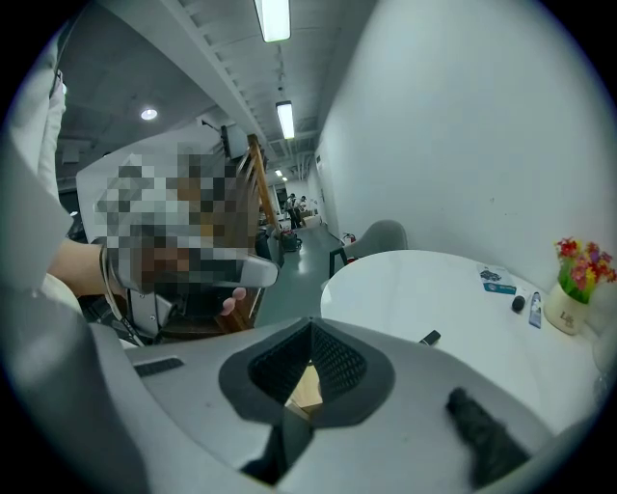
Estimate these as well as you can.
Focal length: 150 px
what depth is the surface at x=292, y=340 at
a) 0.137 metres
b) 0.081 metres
b)
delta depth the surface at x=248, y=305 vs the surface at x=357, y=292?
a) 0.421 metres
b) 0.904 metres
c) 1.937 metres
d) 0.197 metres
b)
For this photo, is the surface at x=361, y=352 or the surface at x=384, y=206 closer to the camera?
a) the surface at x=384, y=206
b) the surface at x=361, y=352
b)
